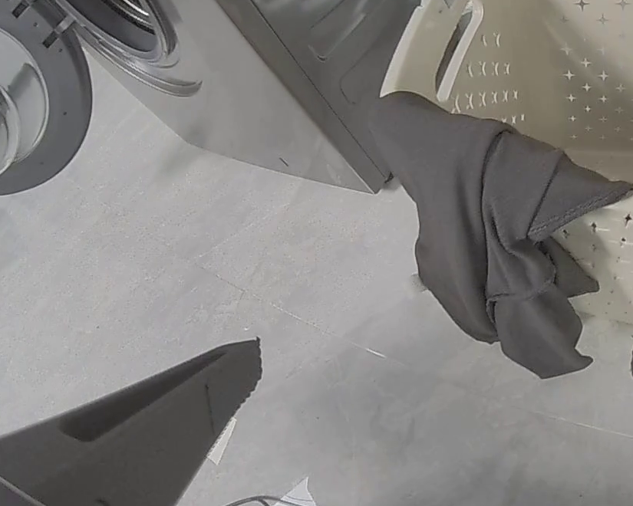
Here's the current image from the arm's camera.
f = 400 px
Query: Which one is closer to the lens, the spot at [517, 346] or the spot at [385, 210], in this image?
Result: The spot at [517, 346]
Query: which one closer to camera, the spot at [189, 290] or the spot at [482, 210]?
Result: The spot at [482, 210]
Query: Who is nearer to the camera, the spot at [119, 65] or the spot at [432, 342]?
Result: The spot at [432, 342]
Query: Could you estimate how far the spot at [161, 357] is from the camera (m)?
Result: Around 0.783 m
